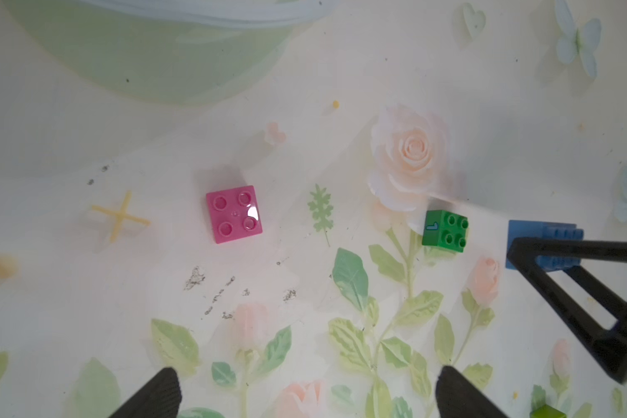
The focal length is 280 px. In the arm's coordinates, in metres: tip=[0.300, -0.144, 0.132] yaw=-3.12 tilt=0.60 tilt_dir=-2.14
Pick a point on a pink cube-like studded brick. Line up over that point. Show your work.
Pink cube-like studded brick: pixel (231, 204)
Where the gripper would land: (252, 302)
Offset right in the image ~ -0.017 m
Offset up in the image ~ 0.065 m
Image right, in the arm's axes = (cos(yaw), sin(yaw)) = (cos(-3.12), sin(-3.12)) = (-1.000, -0.022)
Image up, in the arm's axes = (-sin(yaw), cos(yaw)) = (0.022, -1.000)
Move = offset right * image right + offset up * image up = -0.017 * (-1.000, -0.022) + 0.065 * (0.022, -1.000) = (0.018, -0.065) m
Target = tip + move = (0.300, -0.144) + (0.018, -0.065) = (0.318, -0.209) m
Length of the move = sqrt(0.018**2 + (-0.065)**2) = 0.067 m
Already lined up (within 0.02 m)? 0.067 >= 0.02, so no
